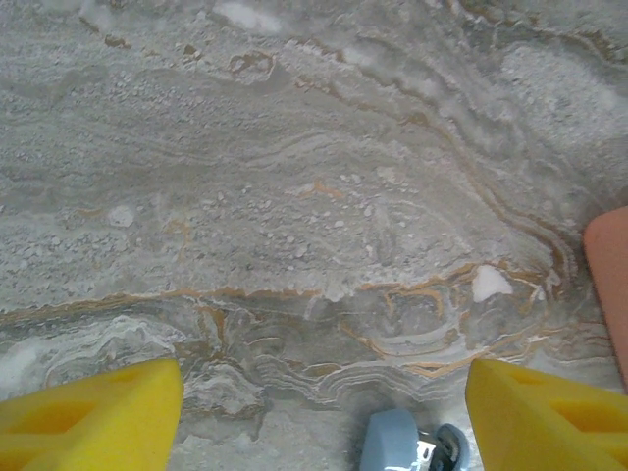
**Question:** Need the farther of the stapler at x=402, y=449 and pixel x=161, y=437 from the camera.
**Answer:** the stapler at x=402, y=449

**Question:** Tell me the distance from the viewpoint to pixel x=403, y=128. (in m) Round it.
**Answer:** about 0.20m

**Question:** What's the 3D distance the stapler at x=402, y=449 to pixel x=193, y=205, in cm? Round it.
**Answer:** about 14cm

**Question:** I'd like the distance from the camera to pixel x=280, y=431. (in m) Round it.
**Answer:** about 0.17m

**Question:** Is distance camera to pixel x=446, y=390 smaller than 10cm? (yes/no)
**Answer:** no

